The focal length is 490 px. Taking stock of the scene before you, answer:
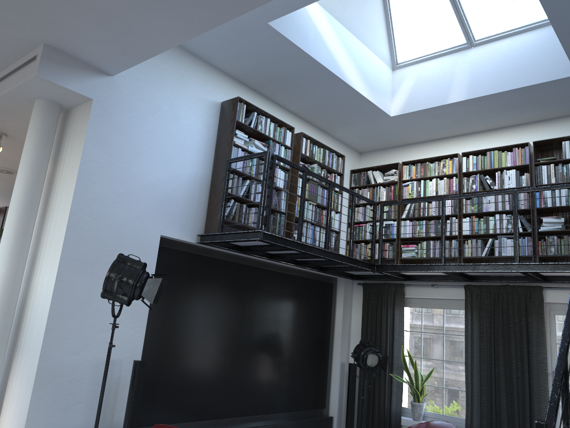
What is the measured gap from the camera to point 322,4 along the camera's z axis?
5.68 m

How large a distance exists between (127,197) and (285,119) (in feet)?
8.92

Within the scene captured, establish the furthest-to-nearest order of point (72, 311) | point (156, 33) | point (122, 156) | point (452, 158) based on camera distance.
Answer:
point (452, 158), point (122, 156), point (72, 311), point (156, 33)

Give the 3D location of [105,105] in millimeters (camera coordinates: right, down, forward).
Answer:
(-1716, -851, 4716)

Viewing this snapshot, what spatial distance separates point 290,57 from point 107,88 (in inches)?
78.5

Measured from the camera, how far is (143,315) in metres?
4.80

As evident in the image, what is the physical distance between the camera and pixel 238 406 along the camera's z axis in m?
5.77

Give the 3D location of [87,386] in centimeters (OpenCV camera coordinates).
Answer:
(-172, 168, 431)

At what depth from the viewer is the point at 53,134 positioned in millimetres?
4744

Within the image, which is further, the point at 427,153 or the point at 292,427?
the point at 427,153

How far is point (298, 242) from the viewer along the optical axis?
522cm

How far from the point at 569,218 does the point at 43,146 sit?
19.3 feet

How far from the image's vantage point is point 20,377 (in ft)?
13.6

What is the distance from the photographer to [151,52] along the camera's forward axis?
430 centimetres

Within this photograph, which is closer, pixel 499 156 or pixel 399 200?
pixel 499 156

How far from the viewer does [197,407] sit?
17.5 feet

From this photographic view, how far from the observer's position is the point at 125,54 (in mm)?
4383

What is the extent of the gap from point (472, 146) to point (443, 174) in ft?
2.03

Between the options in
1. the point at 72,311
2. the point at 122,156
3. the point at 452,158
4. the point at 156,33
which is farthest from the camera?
the point at 452,158

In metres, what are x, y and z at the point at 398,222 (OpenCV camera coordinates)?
(1.65, 0.41, 7.16)

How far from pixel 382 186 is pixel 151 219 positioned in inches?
150

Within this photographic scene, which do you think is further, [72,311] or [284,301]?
[284,301]

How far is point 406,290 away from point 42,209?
485 cm
